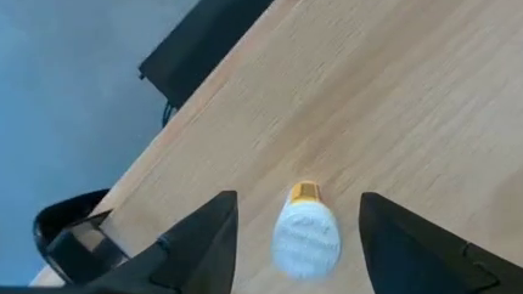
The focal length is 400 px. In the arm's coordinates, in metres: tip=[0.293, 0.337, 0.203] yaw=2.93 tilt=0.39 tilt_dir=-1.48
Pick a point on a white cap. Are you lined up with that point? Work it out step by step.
White cap: at (303, 238)
Spot straight below the gripper: (306, 211)
Error right in the image ~ 0.000 m
Error up in the image ~ -0.005 m
Image right, in the arm's axes = (cos(yaw), sin(yaw)) = (cos(2.93), sin(2.93)) = (-0.978, 0.210)
Image up, in the arm's axes = (-sin(yaw), cos(yaw)) = (-0.210, -0.978)
Move = error right * image right + error up * image up = 0.000 * (-0.978, 0.210) + (-0.005) * (-0.210, -0.978) = (0.001, 0.005) m
Goal = tip + move = (0.293, 0.337) + (0.001, 0.005) = (0.294, 0.342) m
Length of the move = sqrt(0.001**2 + 0.005**2) = 0.005 m
Lined up (within 0.02 m)? 0.005 < 0.02, so yes
